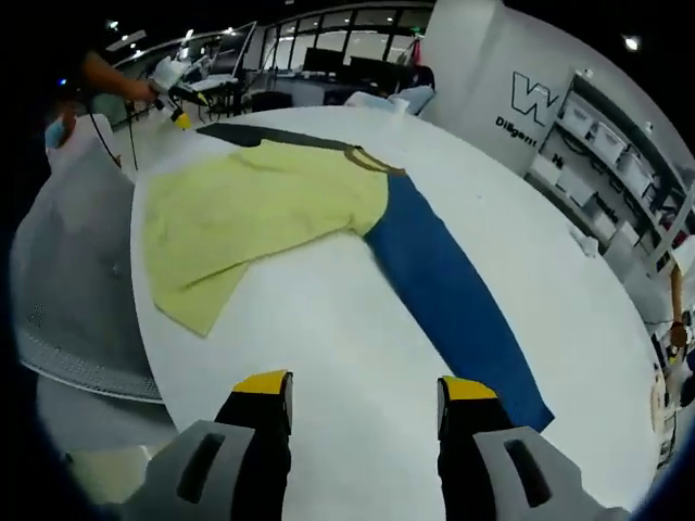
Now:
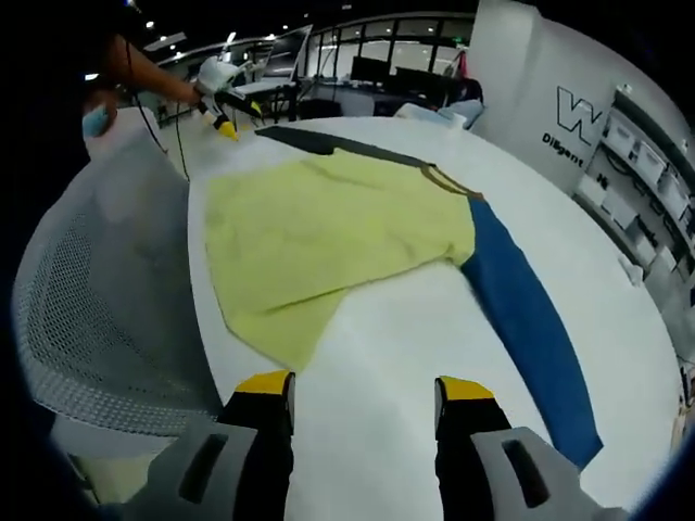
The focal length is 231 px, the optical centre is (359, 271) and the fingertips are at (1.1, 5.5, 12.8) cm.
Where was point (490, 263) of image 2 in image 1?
[397, 231]
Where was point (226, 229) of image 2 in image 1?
[160, 222]
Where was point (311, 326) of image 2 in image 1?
[217, 296]
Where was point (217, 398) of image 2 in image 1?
[148, 368]
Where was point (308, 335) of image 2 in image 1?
[214, 304]
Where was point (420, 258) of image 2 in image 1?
[319, 231]
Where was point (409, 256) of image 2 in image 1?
[308, 230]
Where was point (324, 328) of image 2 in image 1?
[228, 297]
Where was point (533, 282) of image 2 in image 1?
[451, 248]
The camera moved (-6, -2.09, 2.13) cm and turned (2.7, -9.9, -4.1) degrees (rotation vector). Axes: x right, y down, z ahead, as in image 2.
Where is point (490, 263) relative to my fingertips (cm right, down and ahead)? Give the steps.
Same point in image 1: (397, 231)
Lens distortion: too large to triangulate
Depth by eye ≈ 24.7 cm
Right of the camera ≈ 15.8 cm
Down from the camera ≈ -1.0 cm
Offset = (right, down, depth) − fingertips = (15.8, -1.0, 24.7) − (1.1, 5.5, 12.8) = (14.7, -6.5, 11.9) cm
Would the fingertips close on that exact spot? no
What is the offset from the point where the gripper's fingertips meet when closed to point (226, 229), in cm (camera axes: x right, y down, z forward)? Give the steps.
Same point in image 1: (160, 222)
Lens distortion: too large to triangulate
Depth by eye ≈ 24.1 cm
Right of the camera ≈ -16.1 cm
Down from the camera ≈ -5.1 cm
Offset = (right, down, depth) − fingertips = (-16.1, -5.1, 24.1) − (1.1, 5.5, 12.8) = (-17.2, -10.6, 11.3) cm
Would the fingertips close on that exact spot? no
